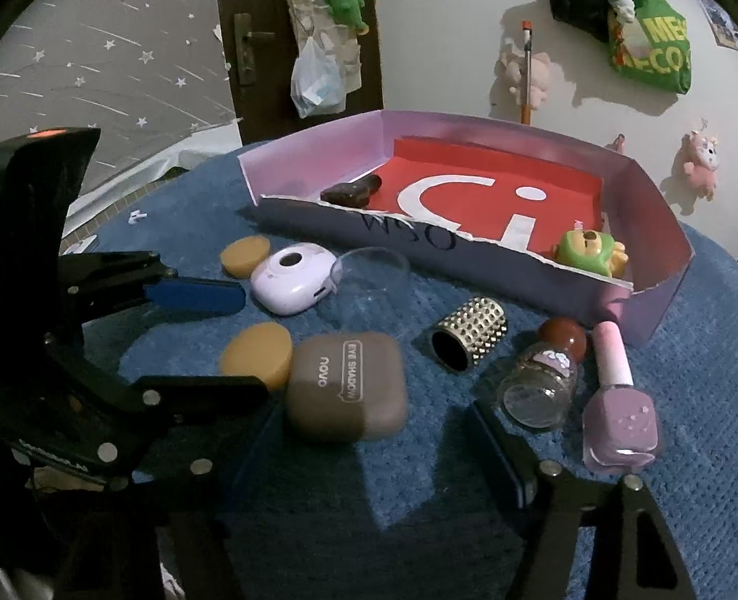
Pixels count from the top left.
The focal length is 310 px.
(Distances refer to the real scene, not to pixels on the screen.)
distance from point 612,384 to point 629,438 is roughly 2.6 cm
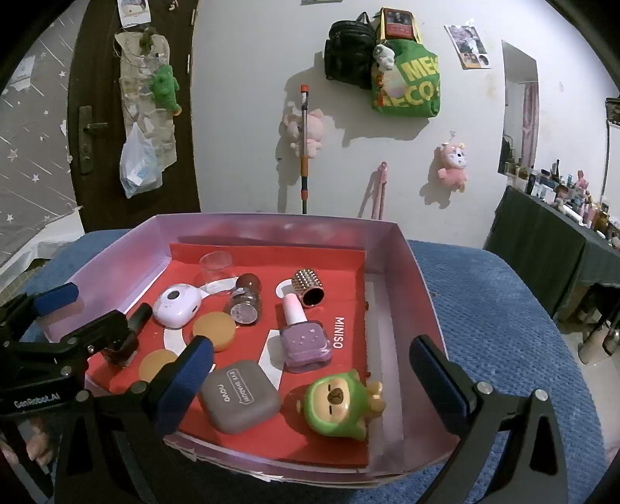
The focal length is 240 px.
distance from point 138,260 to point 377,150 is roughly 112.7 cm
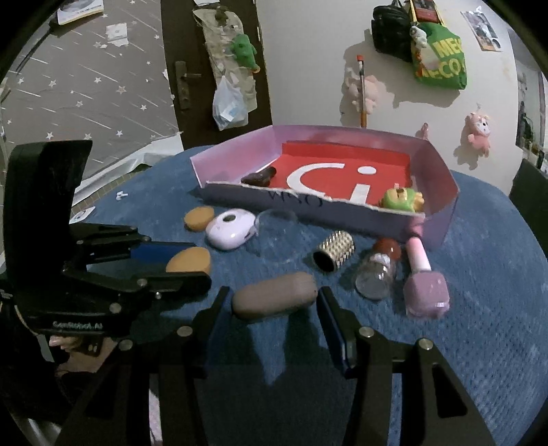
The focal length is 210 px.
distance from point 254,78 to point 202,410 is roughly 152.7 cm
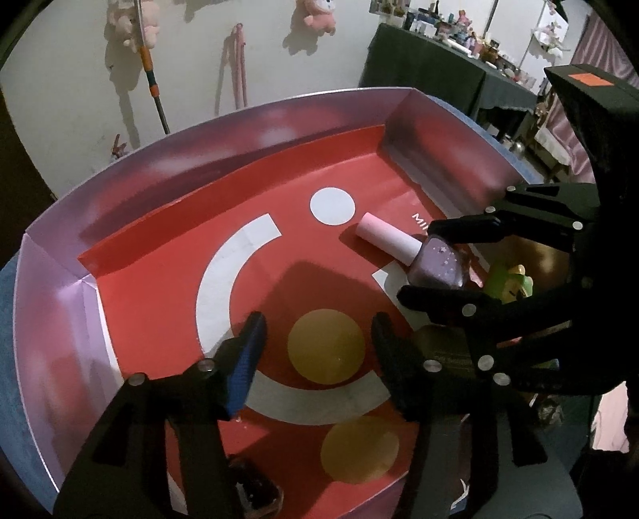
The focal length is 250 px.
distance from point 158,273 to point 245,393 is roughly 10.2 cm
